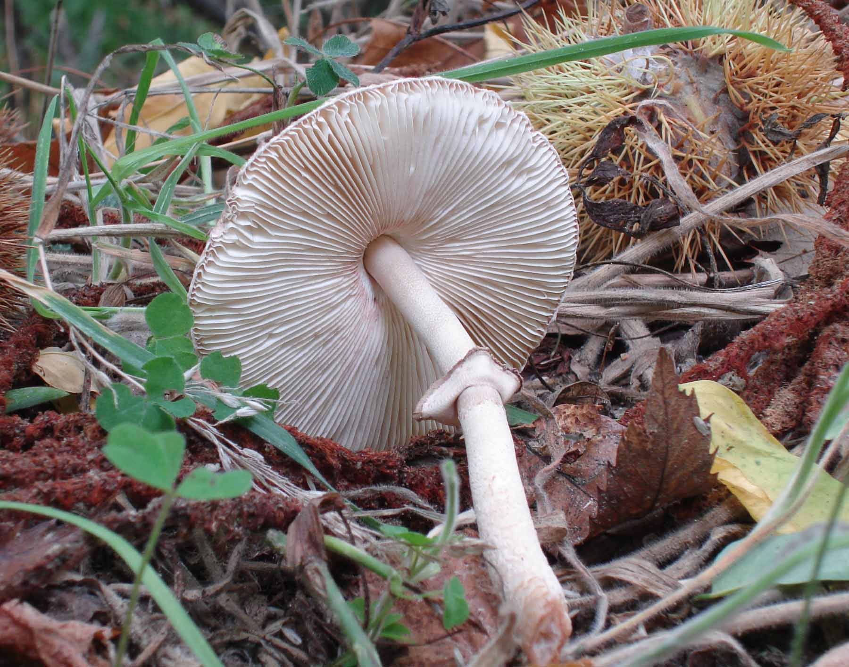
Operator: width check, the mushroom vs 0.04 m: is it wider
Robot: yes
Operator: Confirm or deny: the mushroom stem located at (482, 460) is wider than 0.02 m.
Robot: no
Operator: For this photo, is the shriveled dark leaf located at (624, 458) or the mushroom closer to the camera?
Robot: Should be the shriveled dark leaf.
